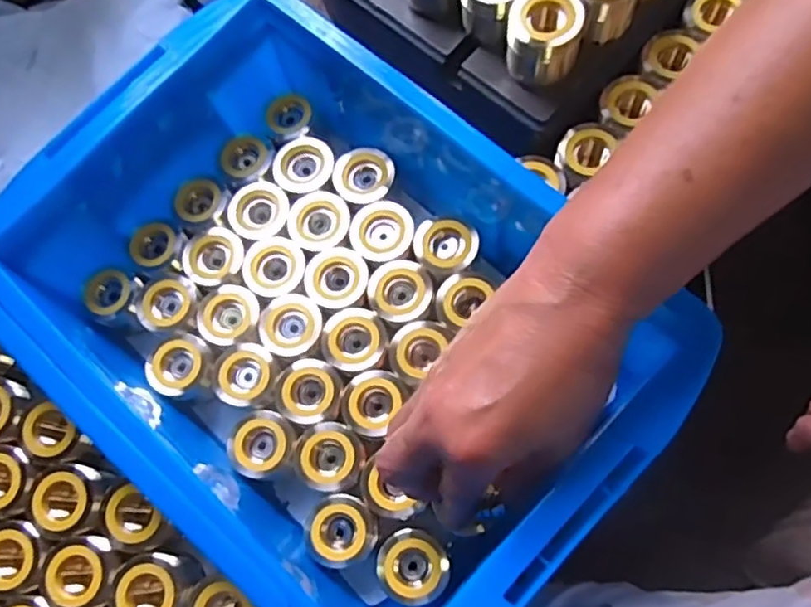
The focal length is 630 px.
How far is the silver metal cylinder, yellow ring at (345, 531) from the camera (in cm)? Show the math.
Endpoints: (341, 493), (341, 568)
Physical span ≈ 4.4 cm
Span in the image = 568 − 493 = 75 px
Distance = focal length × physical span / span in the image = 630 × 4.4 / 75 = 37.0 cm
